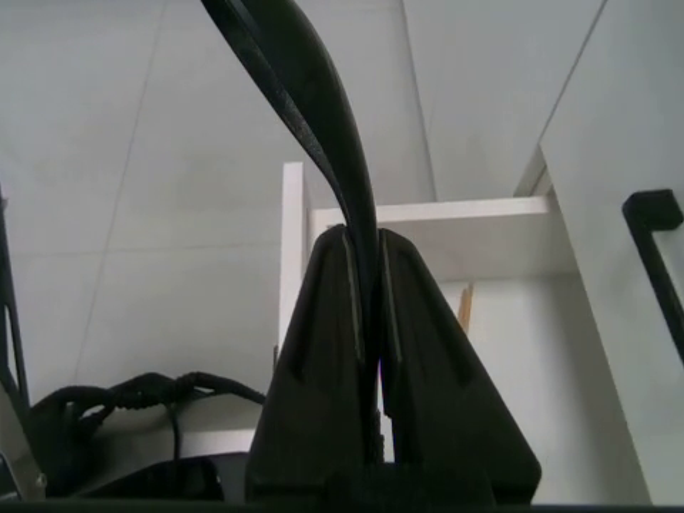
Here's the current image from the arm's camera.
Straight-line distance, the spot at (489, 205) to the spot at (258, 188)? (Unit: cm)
72.1 cm
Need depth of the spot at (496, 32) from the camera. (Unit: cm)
47.0 cm
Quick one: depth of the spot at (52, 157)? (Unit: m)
1.205 m
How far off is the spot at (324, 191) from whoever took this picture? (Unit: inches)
40.5 in
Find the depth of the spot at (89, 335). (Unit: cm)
95.2 cm
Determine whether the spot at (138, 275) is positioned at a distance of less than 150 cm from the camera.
Yes
